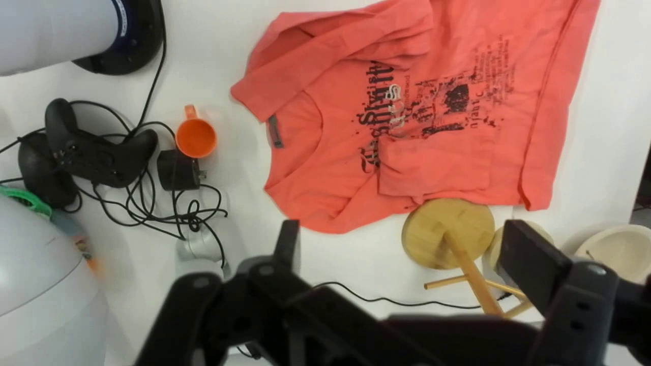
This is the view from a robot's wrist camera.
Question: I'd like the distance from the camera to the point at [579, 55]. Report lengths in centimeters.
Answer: about 53.8 centimetres

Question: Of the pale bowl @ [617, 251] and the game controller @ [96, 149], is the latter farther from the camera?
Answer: no

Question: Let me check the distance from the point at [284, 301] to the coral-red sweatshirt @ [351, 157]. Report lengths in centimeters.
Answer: about 51.3 centimetres

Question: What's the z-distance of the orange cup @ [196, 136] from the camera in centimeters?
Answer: about 55.5 centimetres

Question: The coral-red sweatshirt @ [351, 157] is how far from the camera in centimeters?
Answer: about 60.2 centimetres

